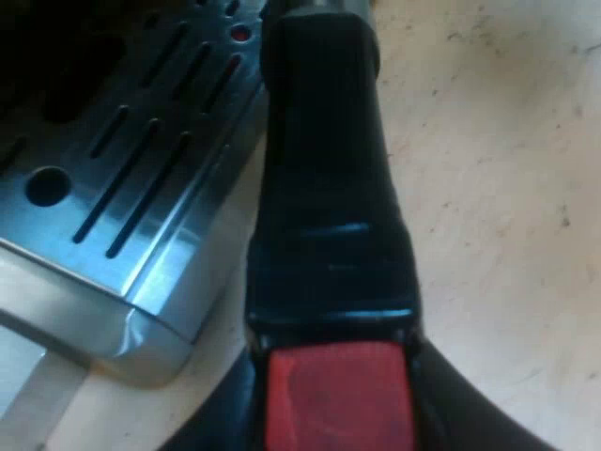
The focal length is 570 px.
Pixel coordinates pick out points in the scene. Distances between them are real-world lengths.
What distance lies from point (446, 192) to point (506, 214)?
0.03 m

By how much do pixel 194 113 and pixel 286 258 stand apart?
7.52 inches

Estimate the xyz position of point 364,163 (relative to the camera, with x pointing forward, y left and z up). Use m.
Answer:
(0.100, -0.010, 0.013)

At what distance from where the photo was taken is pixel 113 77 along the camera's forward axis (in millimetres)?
267

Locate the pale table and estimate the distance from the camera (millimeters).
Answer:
(507, 188), 316 millimeters

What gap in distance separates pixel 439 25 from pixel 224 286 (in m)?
0.21

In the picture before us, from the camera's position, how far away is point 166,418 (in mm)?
264

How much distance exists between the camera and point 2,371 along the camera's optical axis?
0.22 meters

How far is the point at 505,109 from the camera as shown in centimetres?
33.7

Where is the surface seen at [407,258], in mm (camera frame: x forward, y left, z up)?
(89, -16, -3)

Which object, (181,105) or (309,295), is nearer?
(309,295)

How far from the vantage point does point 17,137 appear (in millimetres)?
253

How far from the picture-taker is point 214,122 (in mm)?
260

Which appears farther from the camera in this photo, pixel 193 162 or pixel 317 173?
pixel 193 162

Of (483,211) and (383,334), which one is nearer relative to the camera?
(383,334)

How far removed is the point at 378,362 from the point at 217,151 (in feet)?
0.62

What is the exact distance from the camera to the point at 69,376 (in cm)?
25.4

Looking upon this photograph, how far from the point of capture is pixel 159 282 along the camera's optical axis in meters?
0.23

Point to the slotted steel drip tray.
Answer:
(141, 188)
